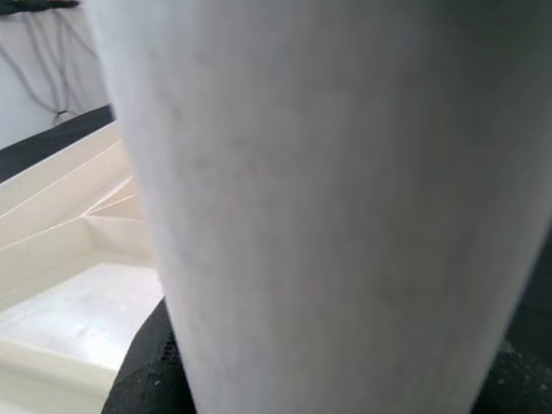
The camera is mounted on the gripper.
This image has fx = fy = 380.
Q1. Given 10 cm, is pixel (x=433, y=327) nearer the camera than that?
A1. yes

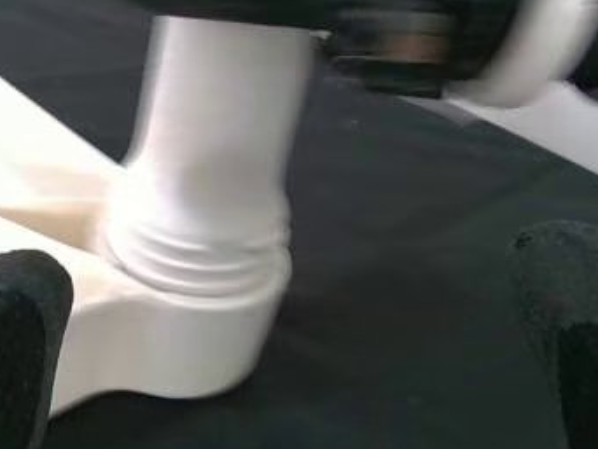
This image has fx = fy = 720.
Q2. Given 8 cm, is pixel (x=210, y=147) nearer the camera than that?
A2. no

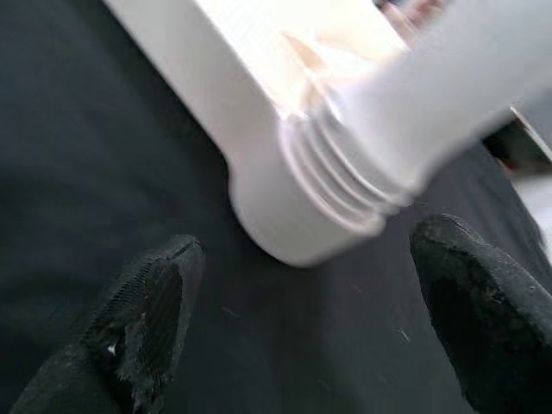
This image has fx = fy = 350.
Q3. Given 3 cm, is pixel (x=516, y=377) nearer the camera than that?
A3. no

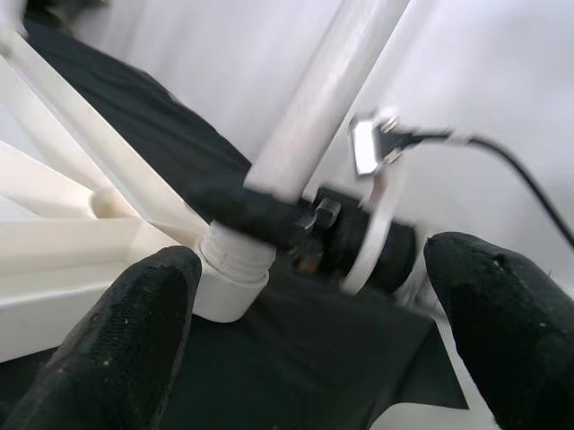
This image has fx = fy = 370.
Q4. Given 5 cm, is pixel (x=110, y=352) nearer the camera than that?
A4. no

